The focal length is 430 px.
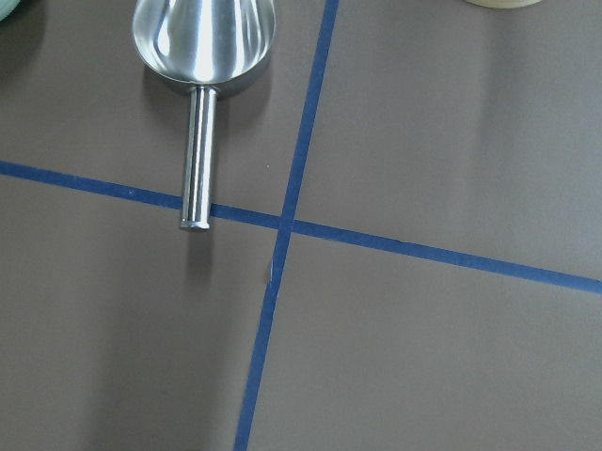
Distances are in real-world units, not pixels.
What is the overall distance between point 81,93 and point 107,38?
4.7cm

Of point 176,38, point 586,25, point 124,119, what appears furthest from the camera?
point 586,25

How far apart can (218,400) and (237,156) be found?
7.13 inches

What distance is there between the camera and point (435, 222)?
333 mm

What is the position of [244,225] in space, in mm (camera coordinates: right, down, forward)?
(-44, 1, 327)

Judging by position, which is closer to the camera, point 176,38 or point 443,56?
point 176,38

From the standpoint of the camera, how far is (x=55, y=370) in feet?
1.027

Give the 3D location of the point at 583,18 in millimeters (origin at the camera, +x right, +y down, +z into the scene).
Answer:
(229, -168, 351)

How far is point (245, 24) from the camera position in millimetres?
312

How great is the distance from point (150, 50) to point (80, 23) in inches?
3.22

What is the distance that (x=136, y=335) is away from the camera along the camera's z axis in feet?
1.042

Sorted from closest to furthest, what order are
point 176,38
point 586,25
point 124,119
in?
point 176,38, point 124,119, point 586,25

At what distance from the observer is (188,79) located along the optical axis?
1.003 feet

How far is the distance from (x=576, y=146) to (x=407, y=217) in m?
0.148

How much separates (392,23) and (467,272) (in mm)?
203

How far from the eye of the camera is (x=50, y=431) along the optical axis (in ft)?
1.017

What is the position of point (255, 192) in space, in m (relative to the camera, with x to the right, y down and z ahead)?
(-0.035, -0.024, 0.329)

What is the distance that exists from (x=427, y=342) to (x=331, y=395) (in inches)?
3.21

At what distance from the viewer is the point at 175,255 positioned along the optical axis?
12.72 inches

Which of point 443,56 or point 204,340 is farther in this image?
point 443,56

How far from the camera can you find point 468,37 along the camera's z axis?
0.346 m

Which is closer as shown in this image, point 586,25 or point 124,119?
point 124,119

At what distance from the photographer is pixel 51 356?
0.314m
